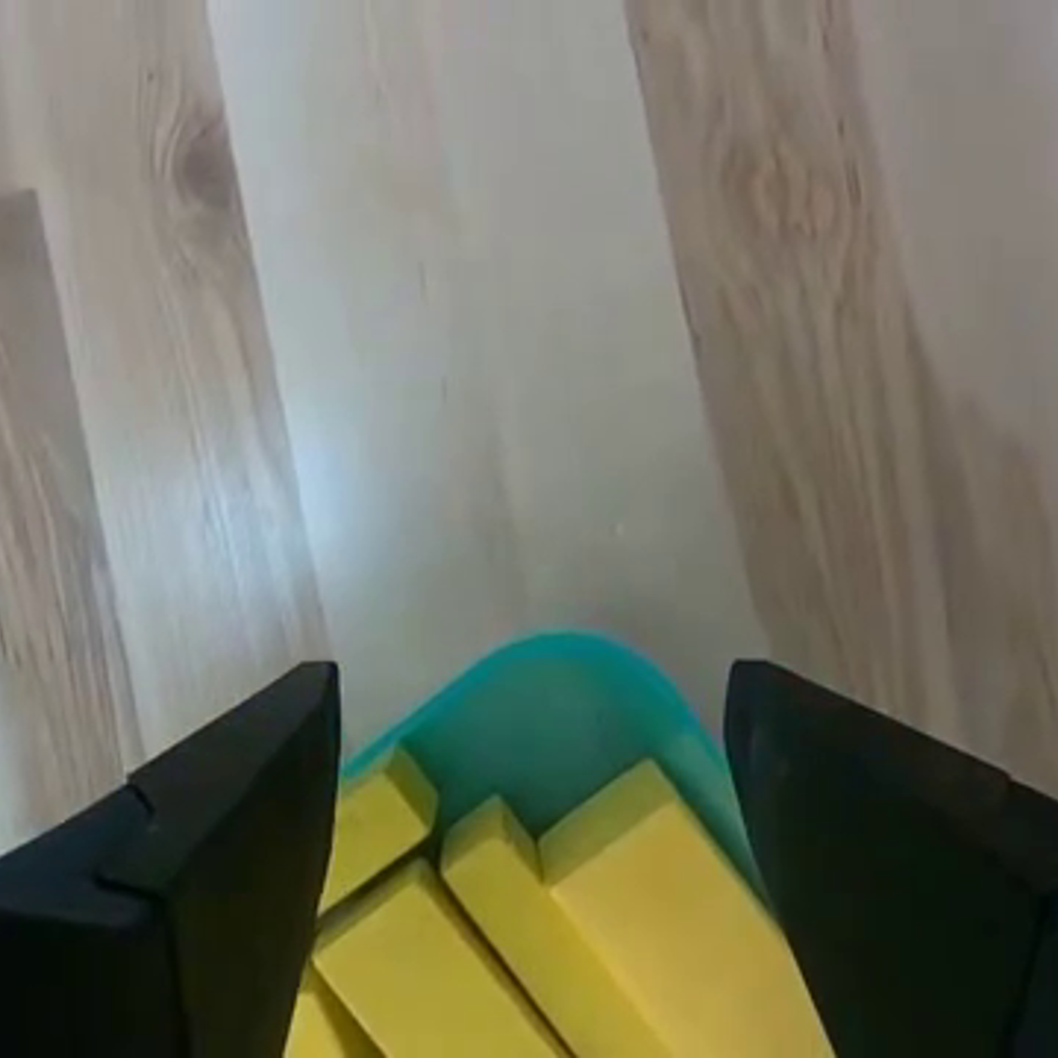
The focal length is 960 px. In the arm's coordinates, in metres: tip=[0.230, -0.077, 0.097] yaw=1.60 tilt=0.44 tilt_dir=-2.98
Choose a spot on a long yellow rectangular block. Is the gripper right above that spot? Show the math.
Long yellow rectangular block: at (489, 856)
Going straight down, the gripper lands at: (525, 667)
Offset right in the image: about -0.007 m
Offset up in the image: about -0.034 m
Image right, in the arm's axes = (cos(yaw), sin(yaw)) = (cos(1.60), sin(1.60)) = (-0.029, 1.000)
Image up, in the arm's axes = (-sin(yaw), cos(yaw)) = (-1.000, -0.029)
Move = offset right * image right + offset up * image up = -0.007 * (-0.029, 1.000) + (-0.034) * (-1.000, -0.029) = (0.034, -0.006) m
New position = tip + move = (0.230, -0.077) + (0.034, -0.006) = (0.264, -0.083) m
Length of the move = sqrt(0.034^2 + (-0.006)^2) = 0.035 m
Lined up (within 0.02 m)? 0.035 >= 0.02, so no
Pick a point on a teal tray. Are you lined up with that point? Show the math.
Teal tray: at (562, 709)
Going straight down, the gripper lands at: (525, 667)
Offset right in the image: about 0.008 m
Offset up in the image: about -0.009 m
Image right, in the arm's axes = (cos(yaw), sin(yaw)) = (cos(1.60), sin(1.60)) = (-0.029, 1.000)
Image up, in the arm's axes = (-sin(yaw), cos(yaw)) = (-1.000, -0.029)
Move = offset right * image right + offset up * image up = 0.008 * (-0.029, 1.000) + (-0.009) * (-1.000, -0.029) = (0.009, 0.008) m
New position = tip + move = (0.230, -0.077) + (0.009, 0.008) = (0.239, -0.069) m
Length of the move = sqrt(0.009^2 + 0.008^2) = 0.012 m
Lined up (within 0.02 m)? 0.012 < 0.02, so yes
